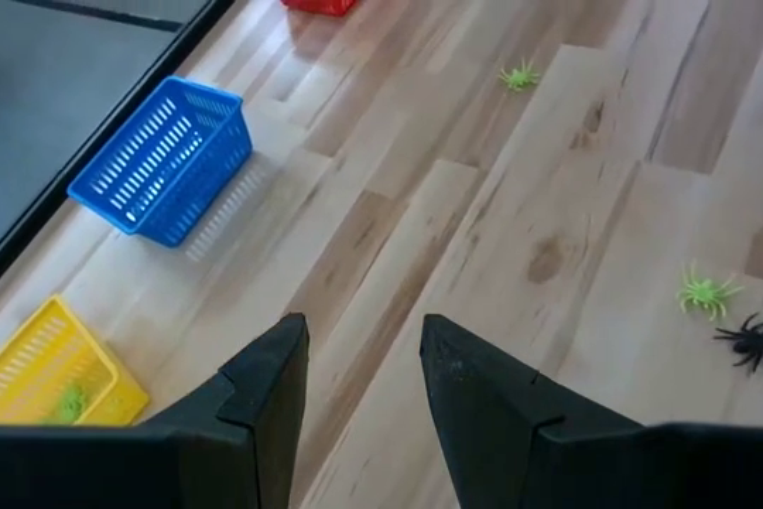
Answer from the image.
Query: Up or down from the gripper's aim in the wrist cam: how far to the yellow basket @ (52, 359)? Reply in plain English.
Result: Looks like 0.151 m down.
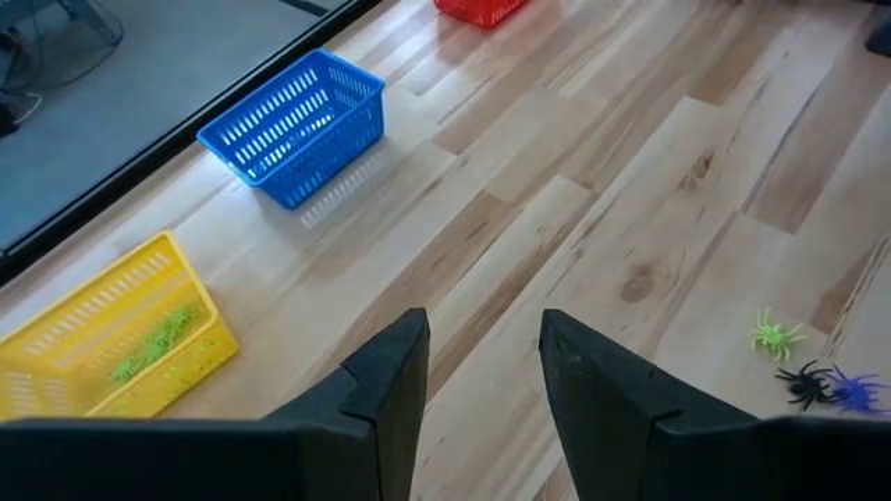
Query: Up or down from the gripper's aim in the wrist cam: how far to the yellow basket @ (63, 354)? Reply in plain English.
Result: Looks like 0.140 m down.
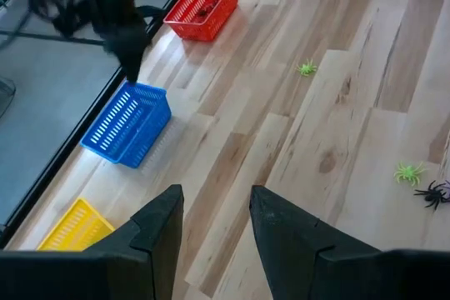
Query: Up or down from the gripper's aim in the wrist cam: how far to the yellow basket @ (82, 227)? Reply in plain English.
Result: Looks like 0.209 m down.
